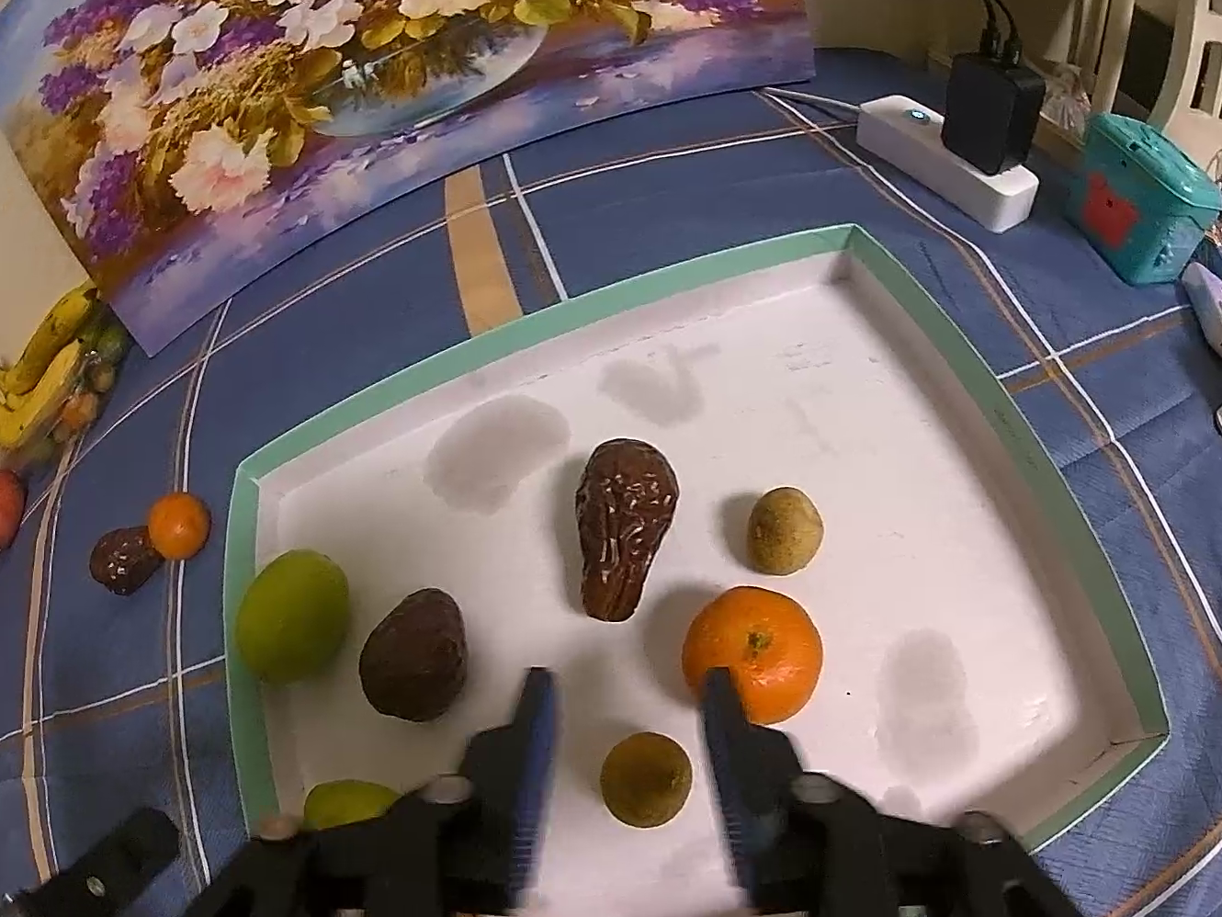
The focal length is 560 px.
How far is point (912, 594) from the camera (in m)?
0.163
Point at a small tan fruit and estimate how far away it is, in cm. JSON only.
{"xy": [787, 532], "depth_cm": 15.9}
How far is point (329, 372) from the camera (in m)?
0.248
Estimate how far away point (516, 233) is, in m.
0.261
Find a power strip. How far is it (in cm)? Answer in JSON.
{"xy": [899, 130], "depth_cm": 23.2}
